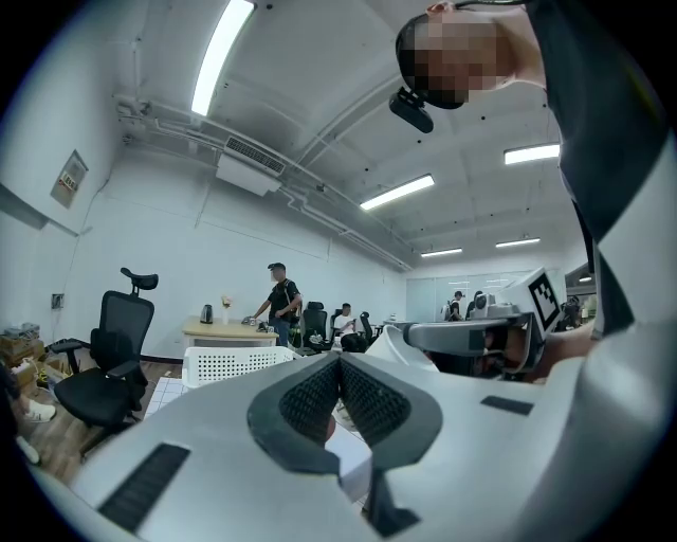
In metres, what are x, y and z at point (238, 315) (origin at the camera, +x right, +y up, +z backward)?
(-1.599, -0.711, -2.284)

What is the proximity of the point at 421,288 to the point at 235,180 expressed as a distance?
598.8cm

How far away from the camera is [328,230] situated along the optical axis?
3736 mm

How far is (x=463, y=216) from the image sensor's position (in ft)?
11.688

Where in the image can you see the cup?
[394,345]

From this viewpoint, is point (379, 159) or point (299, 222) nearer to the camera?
point (379, 159)

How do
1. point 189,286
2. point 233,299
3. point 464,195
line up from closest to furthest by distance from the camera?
point 189,286 < point 233,299 < point 464,195

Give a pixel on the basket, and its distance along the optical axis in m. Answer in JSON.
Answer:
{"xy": [230, 362], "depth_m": 0.439}

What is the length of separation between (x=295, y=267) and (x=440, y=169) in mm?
3358

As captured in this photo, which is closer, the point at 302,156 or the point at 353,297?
the point at 302,156

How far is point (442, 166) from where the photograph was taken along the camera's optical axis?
7.525 feet

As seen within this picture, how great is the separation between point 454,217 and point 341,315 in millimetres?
4003

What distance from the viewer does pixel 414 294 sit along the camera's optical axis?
545.2 cm

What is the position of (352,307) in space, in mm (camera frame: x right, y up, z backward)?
(383, -927, -4074)

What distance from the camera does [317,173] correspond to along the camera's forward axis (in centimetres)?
283.9

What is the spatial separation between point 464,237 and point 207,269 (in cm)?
663.6

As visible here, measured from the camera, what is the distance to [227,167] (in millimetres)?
1776

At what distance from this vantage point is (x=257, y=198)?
2.608 m

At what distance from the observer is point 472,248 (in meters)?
4.348
